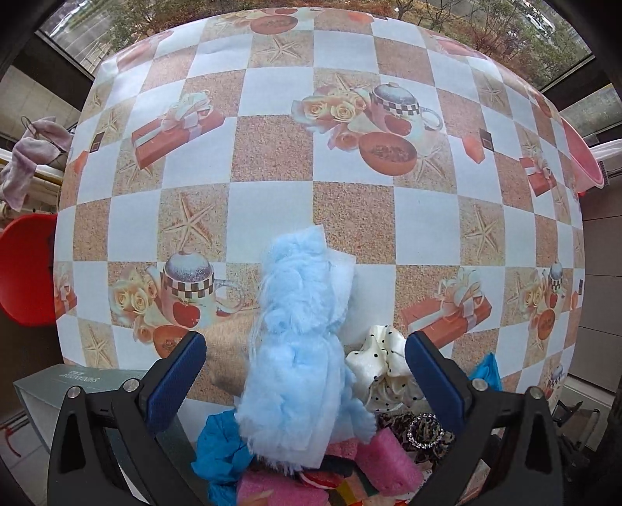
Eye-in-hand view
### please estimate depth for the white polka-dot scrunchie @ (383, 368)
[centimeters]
13.4 cm

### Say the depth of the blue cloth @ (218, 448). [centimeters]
14.1 cm

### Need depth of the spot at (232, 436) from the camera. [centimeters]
15.0 cm

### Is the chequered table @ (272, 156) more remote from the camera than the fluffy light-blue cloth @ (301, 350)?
yep

